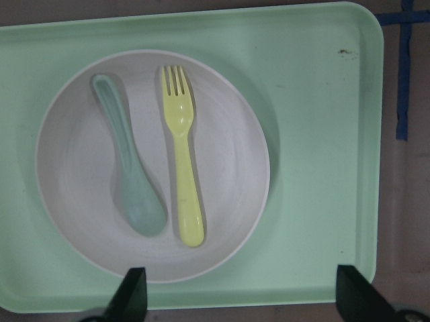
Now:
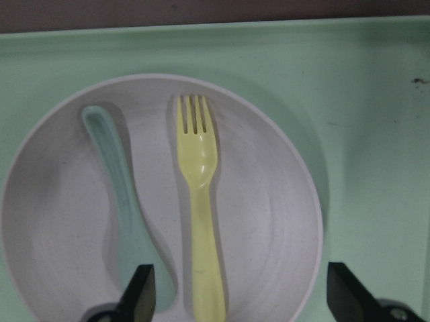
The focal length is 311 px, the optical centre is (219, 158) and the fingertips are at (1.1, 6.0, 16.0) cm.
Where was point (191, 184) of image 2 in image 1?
[175, 134]
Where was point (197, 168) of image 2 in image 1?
[178, 121]
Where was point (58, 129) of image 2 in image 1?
[75, 94]
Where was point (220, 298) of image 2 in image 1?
[199, 221]
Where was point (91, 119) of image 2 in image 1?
[99, 85]
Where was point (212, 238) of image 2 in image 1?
[191, 175]
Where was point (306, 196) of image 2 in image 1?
[258, 140]
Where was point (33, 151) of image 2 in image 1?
[58, 112]
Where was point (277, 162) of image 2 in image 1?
[237, 116]
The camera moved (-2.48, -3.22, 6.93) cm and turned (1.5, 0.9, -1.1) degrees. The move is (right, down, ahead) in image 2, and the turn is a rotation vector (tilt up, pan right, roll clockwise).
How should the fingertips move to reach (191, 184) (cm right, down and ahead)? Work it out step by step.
Same point in image 1: (175, 134)
Lens distortion: small
Corrected for the turn = (175, 134) rotated by (-1.5, -0.9, 1.1) degrees = (170, 141)
Disparity in y = 141 − 184 = -43 px
Pixels from centre = 141 − 158 = -17 px
Depth = (focal length × move down − pixels from centre × move ahead) / disparity = (311 × (-3.22) − (-17) × 6.93) / (-43) = (-1001.42 − (-117.81)) / (-43) = -883.61 / (-43) = 20.5 cm
Right of the camera = (x − centre x) × depth / focal length = (191 − 219) × 20.5 / 311 = -1.8 cm
Down from the camera = (y − centre y) × depth / focal length = (184 − 158) × 20.5 / 311 = 1.7 cm
Offset = (right, down, depth) − fingertips = (-1.8, 1.7, 20.5) − (1.1, 6.0, 16.0) = (-2.9, -4.3, 4.5) cm
If I closed now, would that point be between the fingertips? no
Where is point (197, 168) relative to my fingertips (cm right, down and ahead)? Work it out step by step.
Same point in image 1: (178, 121)
Lens distortion: small
Corrected for the turn = (178, 121) rotated by (-1.5, -0.9, 1.1) degrees = (174, 128)
Disparity in y = 128 − 168 = -40 px
Pixels from centre = 128 − 158 = -30 px
Depth = (focal length × move down − pixels from centre × move ahead) / disparity = (311 × (-3.22) − (-30) × 6.93) / (-40) = (-1001.42 − (-207.9)) / (-40) = -793.52 / (-40) = 19.8 cm
Right of the camera = (x − centre x) × depth / focal length = (197 − 219) × 19.8 / 311 = -1.4 cm
Down from the camera = (y − centre y) × depth / focal length = (168 − 158) × 19.8 / 311 = 0.6 cm
Offset = (right, down, depth) − fingertips = (-1.4, 0.6, 19.8) − (1.1, 6.0, 16.0) = (-2.5, -5.4, 3.8) cm
If I closed now, would that point be between the fingertips? no
